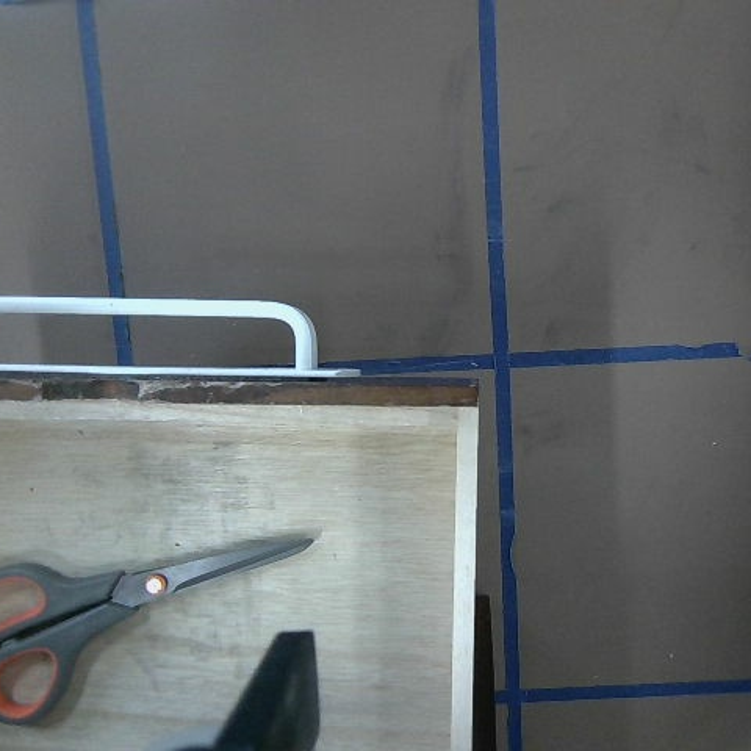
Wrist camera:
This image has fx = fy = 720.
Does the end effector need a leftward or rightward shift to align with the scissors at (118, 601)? The scissors at (118, 601)? left.
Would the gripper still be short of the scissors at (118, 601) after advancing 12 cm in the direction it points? yes
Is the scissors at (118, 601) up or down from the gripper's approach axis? Go down.
